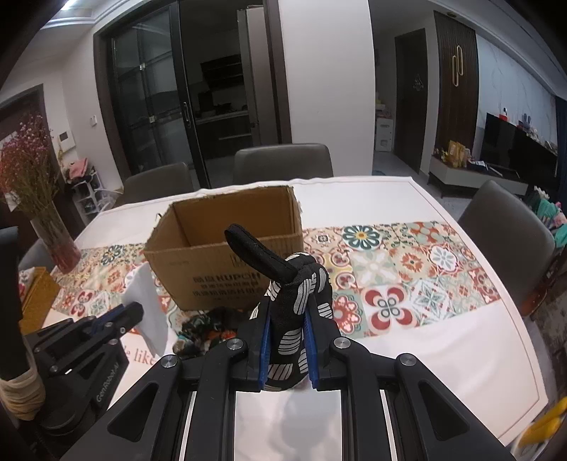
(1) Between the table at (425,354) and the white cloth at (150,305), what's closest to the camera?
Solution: white cloth
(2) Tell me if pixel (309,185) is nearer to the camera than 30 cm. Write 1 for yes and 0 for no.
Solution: 0
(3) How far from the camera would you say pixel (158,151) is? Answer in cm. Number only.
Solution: 150.4
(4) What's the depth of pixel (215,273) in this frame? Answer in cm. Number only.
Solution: 30.1
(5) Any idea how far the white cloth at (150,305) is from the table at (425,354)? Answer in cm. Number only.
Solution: 38.1
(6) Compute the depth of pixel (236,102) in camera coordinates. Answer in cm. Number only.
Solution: 308.0
